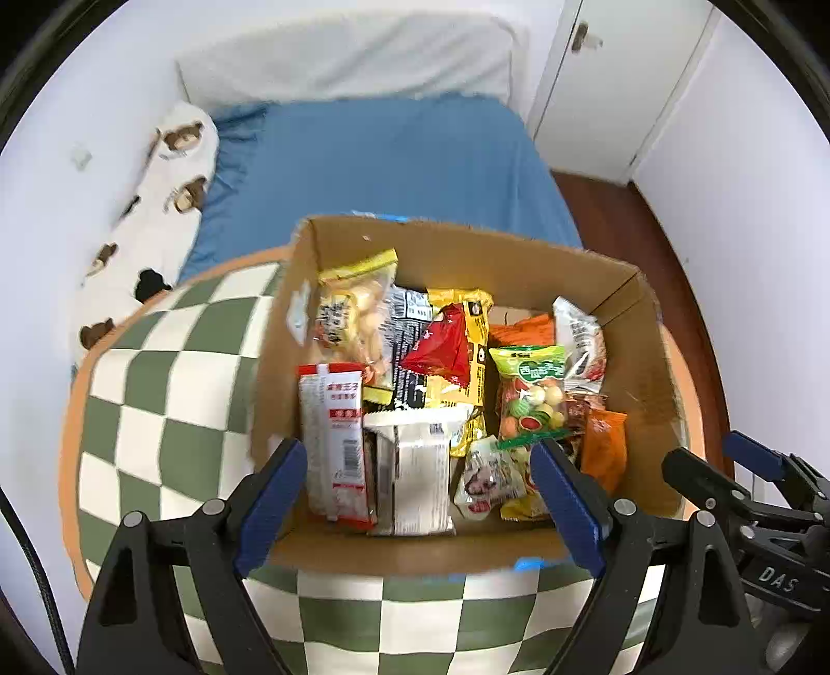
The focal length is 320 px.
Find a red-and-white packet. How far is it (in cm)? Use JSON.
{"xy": [330, 388], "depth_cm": 24.6}
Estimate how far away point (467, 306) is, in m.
0.309
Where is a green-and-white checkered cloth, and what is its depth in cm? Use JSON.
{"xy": [168, 404], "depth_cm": 25.2}
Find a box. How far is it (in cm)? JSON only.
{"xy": [525, 272], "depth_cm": 28.8}
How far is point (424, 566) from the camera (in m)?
0.168
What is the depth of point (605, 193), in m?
1.595
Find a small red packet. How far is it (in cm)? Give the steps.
Pixel: (439, 352)
Endpoints: (434, 375), (456, 304)
Size in pixels = √((456 - 434)² + (375 - 304)²) = 74 px
Physical size ≈ 6.1 cm
Depth = focal length · physical size / size in pixels = 320 · 6.1 / 74 = 26.4 cm
